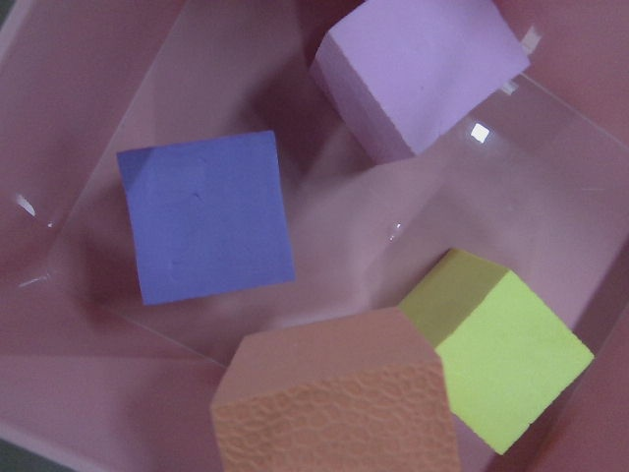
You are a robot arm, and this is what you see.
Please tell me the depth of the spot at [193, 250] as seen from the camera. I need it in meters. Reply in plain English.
Approximately 0.175 m.
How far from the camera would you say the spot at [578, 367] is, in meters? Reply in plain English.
Depth: 0.204 m.
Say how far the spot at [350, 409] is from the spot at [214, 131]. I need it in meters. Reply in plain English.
About 0.164 m.
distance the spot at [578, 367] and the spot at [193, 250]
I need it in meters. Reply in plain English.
Around 0.176 m.
